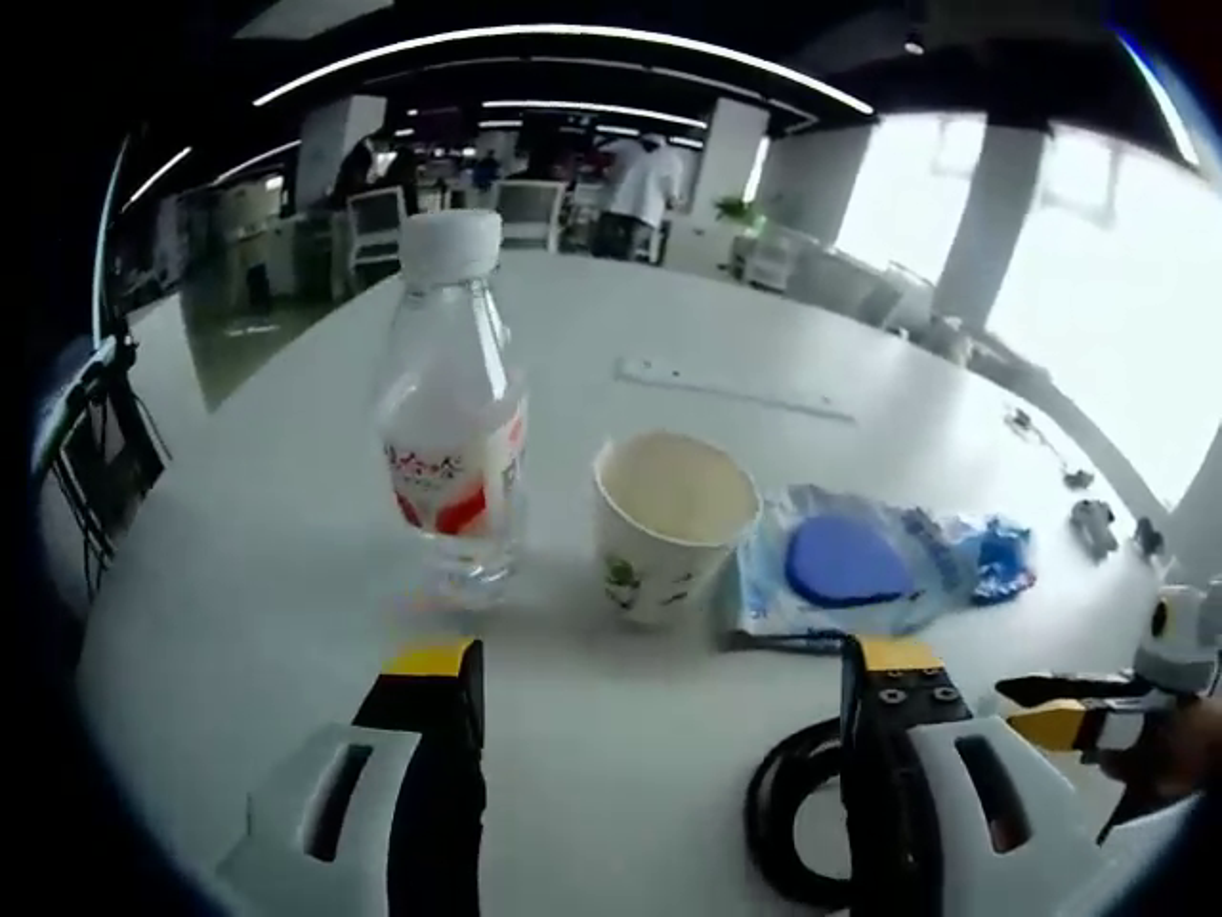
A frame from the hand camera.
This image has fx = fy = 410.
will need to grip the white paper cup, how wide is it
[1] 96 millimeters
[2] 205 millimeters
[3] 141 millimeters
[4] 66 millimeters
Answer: 4
